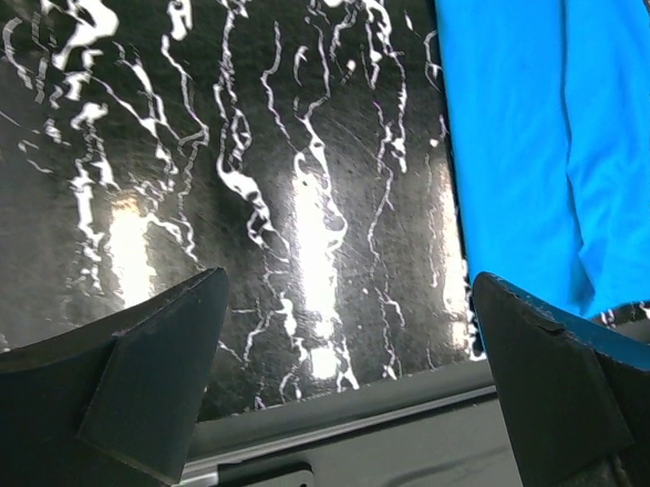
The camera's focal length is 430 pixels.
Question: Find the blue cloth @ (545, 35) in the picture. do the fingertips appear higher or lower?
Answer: Lower

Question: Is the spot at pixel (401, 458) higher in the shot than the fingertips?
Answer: No

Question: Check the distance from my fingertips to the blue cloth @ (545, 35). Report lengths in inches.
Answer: Roughly 13.1 in

